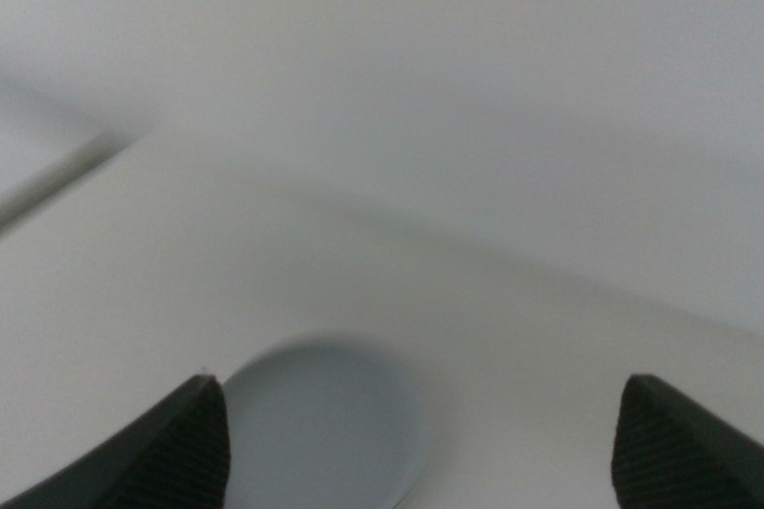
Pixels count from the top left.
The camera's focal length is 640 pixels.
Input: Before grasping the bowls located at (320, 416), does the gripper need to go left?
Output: Yes
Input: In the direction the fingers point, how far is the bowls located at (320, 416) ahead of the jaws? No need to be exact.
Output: Looks like 14 in.
